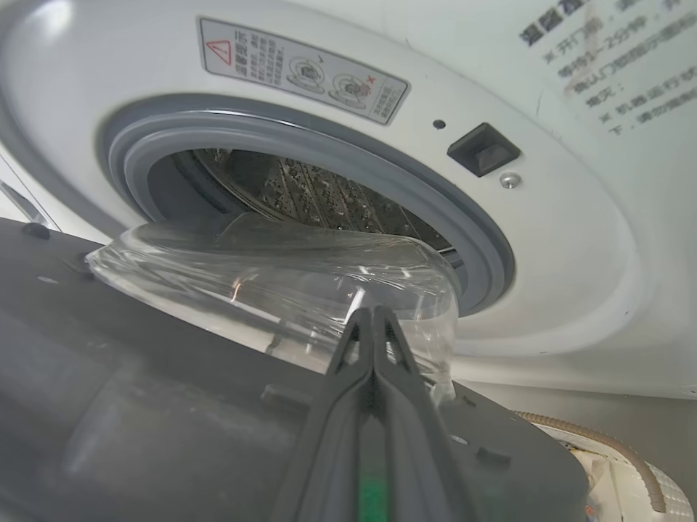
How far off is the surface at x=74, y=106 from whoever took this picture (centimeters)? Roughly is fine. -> 21 centimeters
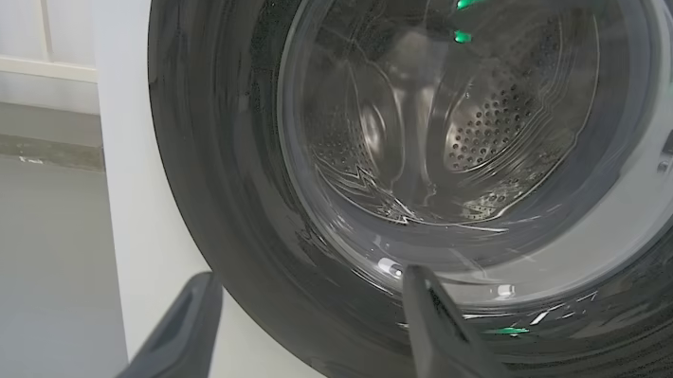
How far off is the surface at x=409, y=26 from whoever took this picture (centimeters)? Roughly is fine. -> 37 centimeters
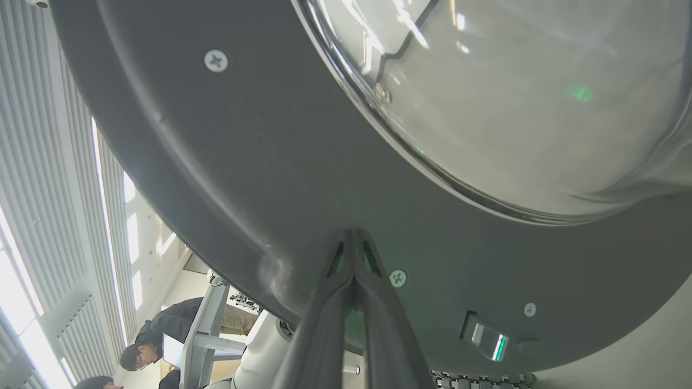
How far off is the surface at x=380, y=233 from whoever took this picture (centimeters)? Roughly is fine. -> 12 centimeters
